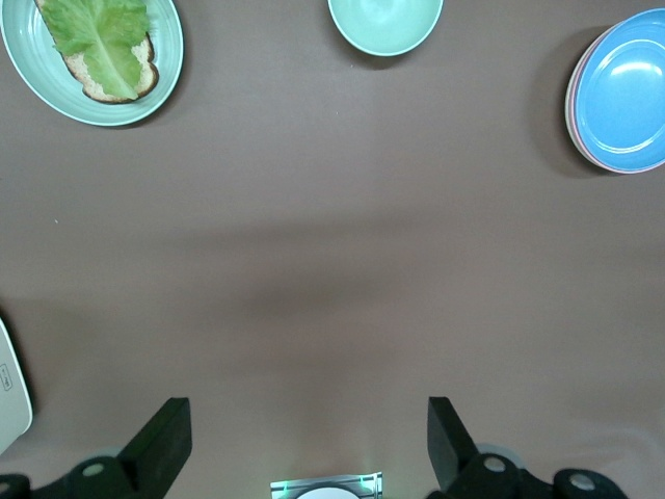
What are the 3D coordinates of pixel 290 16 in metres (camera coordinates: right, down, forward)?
(-0.057, -0.297, 0.499)

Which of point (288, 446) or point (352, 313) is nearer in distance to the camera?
point (352, 313)

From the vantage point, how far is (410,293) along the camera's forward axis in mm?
610

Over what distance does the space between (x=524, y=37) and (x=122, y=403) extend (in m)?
0.784

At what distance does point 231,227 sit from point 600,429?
72.3 centimetres

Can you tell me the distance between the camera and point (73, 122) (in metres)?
0.510

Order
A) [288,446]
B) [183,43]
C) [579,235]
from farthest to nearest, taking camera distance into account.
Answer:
[288,446], [579,235], [183,43]

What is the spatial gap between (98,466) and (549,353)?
27.55 inches

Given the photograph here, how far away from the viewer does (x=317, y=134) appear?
21.21 inches

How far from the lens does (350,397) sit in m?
0.649

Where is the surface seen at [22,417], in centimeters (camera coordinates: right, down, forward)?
(-45.8, 23.9, 58.5)

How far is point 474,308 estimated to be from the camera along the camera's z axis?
0.625 metres

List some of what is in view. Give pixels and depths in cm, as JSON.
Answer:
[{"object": "pink plate", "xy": [572, 109], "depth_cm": 53.5}, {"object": "blue plate", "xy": [624, 89], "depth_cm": 54.6}]

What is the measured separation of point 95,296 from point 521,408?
699 mm

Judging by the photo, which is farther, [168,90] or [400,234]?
[400,234]

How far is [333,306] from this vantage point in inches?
23.79

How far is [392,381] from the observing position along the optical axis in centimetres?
64.7

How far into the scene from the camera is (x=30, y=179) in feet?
1.718
